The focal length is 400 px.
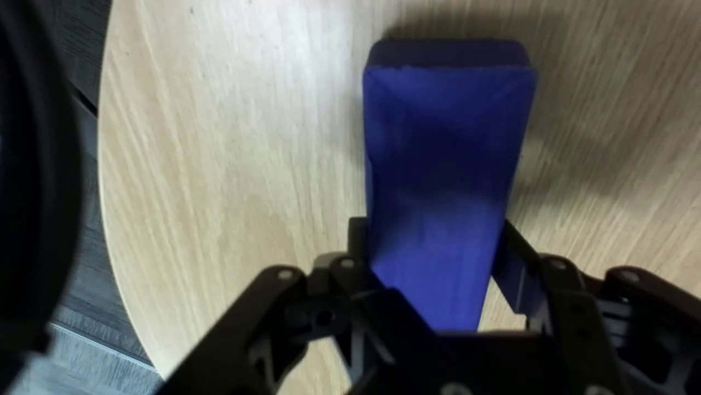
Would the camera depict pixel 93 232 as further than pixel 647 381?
Yes

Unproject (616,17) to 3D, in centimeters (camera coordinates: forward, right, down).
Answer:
(13.2, 8.6, -6.0)

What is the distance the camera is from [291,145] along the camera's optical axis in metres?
0.180

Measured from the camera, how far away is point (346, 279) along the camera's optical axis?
0.116 metres

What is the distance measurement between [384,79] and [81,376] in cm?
253.4

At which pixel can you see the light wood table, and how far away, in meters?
[230,180], 0.196 meters

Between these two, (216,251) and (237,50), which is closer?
(237,50)

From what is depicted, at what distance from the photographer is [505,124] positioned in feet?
0.402

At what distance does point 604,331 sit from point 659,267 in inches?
5.29

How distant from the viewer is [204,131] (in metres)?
0.182

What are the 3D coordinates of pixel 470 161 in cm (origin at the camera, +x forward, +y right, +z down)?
(13.0, 3.8, -1.2)

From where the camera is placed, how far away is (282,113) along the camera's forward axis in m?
0.171

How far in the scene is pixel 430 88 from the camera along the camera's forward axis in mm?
120

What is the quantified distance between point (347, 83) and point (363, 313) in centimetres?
9.8

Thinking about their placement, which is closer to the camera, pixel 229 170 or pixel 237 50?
pixel 237 50

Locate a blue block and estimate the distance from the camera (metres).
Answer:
(446, 137), 0.127 metres

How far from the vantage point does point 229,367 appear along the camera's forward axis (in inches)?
3.29

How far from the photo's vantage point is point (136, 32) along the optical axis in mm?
160

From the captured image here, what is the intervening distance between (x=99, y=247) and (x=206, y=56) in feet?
4.999
